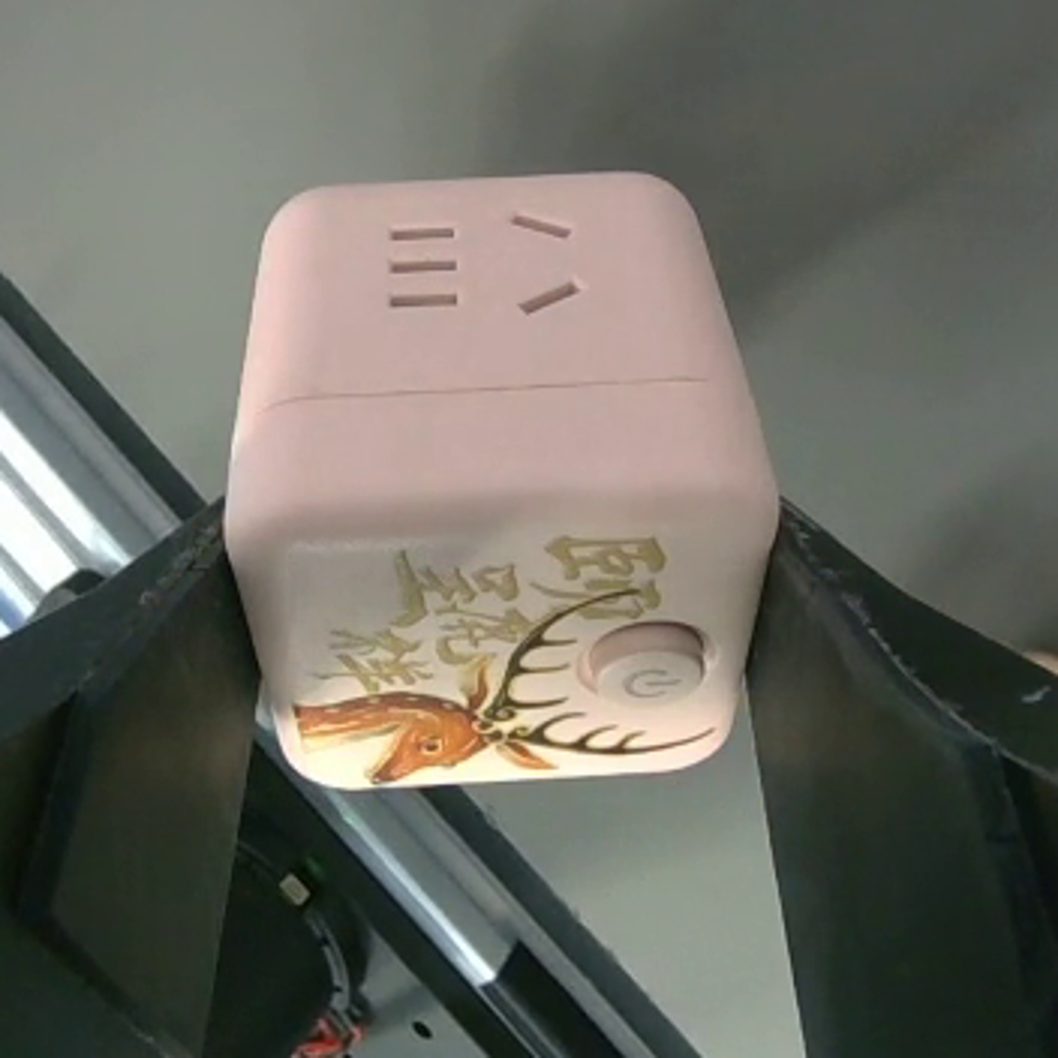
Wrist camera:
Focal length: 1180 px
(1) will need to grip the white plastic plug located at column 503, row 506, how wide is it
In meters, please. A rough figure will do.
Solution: I'd say 0.05 meters.
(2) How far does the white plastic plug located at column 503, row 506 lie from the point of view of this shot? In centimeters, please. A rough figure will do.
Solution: 11 centimeters or so.
